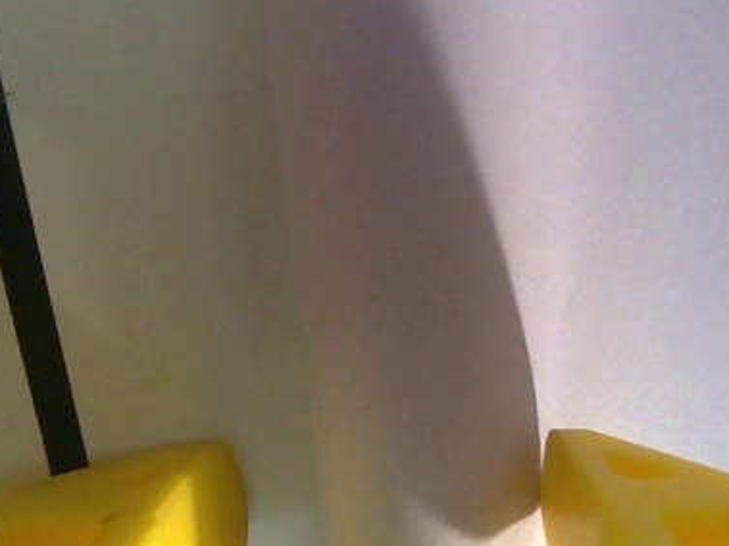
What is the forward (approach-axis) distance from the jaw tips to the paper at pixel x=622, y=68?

About 2.6 centimetres, forward only.

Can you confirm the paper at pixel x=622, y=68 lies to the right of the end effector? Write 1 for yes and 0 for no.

1

